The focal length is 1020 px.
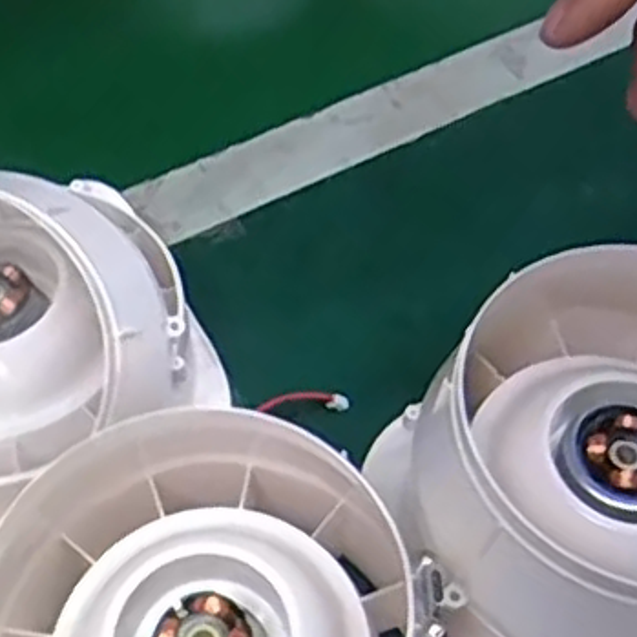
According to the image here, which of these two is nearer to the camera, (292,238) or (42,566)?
(42,566)

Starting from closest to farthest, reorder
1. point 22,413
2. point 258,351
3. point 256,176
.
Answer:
1. point 22,413
2. point 258,351
3. point 256,176

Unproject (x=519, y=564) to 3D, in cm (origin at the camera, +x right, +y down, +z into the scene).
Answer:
(5.4, 6.6, 27.4)

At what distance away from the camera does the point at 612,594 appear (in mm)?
262

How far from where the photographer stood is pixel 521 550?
27.1 cm

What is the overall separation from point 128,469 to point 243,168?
0.606ft

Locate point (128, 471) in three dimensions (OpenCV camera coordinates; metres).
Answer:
(-0.062, 0.050, 0.332)

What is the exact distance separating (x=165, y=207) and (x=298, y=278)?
70 mm

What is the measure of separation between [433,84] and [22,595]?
0.306 metres

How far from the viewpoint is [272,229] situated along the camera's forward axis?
45.0 cm

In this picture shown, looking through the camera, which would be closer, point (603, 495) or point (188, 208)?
point (603, 495)

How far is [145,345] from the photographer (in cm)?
35.0

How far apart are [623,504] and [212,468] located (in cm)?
12.9

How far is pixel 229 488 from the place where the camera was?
0.337 m

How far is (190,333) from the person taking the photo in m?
0.413

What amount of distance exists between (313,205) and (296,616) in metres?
0.210

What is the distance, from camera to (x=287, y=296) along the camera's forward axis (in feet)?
1.431

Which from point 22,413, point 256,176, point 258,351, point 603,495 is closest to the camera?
point 603,495

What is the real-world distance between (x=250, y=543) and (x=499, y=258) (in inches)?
7.26

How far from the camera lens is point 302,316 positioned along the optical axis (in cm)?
43.3

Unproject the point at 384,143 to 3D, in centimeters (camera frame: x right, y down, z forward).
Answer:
(3.1, -8.3, 48.1)

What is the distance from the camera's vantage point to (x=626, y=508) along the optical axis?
301 millimetres

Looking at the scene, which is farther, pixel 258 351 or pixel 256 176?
pixel 256 176
